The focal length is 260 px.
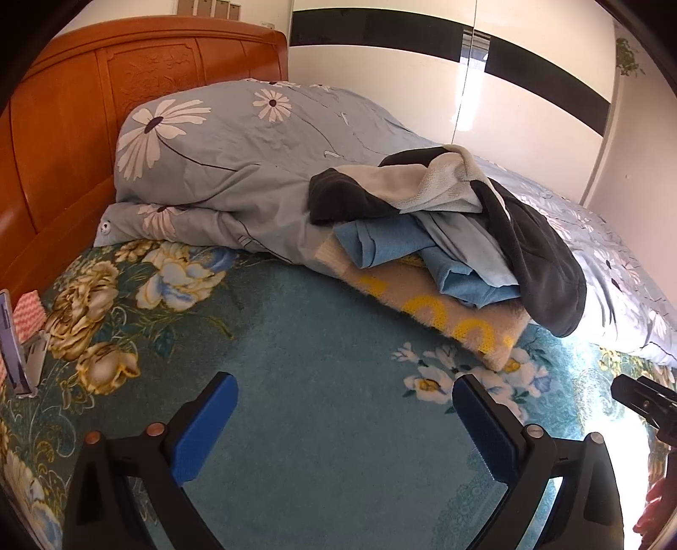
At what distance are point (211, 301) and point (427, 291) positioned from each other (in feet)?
0.956

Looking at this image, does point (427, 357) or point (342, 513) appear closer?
point (342, 513)

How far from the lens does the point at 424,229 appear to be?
0.313m

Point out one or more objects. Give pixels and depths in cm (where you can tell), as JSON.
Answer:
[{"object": "dark grey garment", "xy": [538, 253], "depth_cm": 27.3}, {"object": "orange wooden headboard", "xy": [63, 148]}, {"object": "bunched grey-blue daisy duvet", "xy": [211, 160], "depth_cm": 37.2}, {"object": "teal floral bedspread", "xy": [295, 338], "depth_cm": 30.9}]

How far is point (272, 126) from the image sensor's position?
551mm

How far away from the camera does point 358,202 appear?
318mm

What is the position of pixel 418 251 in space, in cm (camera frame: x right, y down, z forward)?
(9.5, -5.6, 31.4)

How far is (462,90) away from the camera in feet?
3.290

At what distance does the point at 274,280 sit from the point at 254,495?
28.4 centimetres

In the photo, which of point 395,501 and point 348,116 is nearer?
point 395,501

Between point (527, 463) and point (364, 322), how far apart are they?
0.943 feet

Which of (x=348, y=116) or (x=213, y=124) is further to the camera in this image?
(x=348, y=116)

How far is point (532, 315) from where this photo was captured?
0.269 meters

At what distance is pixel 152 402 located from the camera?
222 millimetres

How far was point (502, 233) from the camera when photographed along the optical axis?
0.268 m

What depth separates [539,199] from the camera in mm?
746

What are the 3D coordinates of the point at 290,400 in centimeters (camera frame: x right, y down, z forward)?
(-5.5, 10.8, 25.4)

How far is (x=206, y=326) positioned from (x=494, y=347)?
14.40 inches
